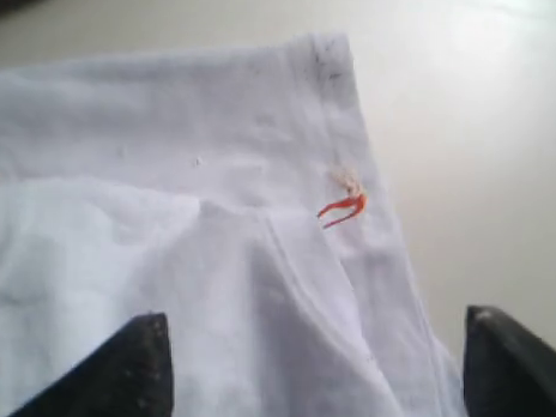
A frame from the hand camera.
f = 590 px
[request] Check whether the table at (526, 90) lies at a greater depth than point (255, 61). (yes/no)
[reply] yes
